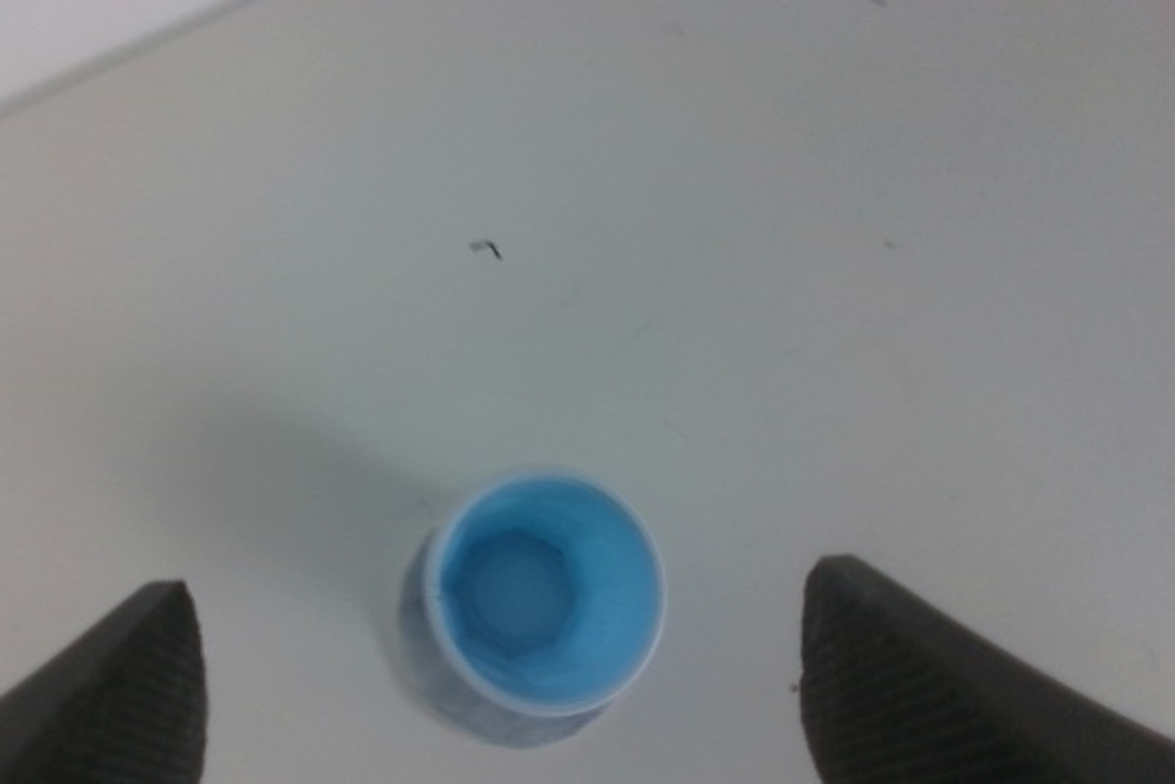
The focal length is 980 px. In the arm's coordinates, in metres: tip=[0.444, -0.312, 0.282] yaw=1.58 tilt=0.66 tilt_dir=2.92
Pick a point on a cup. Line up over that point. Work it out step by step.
Cup: at (549, 593)
Spot straight below the gripper: (384, 666)
Offset right in the picture ≈ 0.062 m
Offset up in the picture ≈ 0.024 m
Picture right, in the arm's axes = (cos(yaw), sin(yaw)) = (cos(1.58), sin(1.58)) = (-0.009, 1.000)
Picture up, in the arm's axes = (-sin(yaw), cos(yaw)) = (-1.000, -0.009)
Move = offset right × picture right + offset up × picture up = 0.062 × (-0.009, 1.000) + 0.024 × (-1.000, -0.009) = (-0.025, 0.062) m
Target = tip + move = (0.444, -0.312) + (-0.025, 0.062) = (0.419, -0.250) m
Distance to move = √((-0.025)² + 0.062²) = 0.067 m
Lined up before the move (within 0.02 m)? 0.067 ≥ 0.02, so no
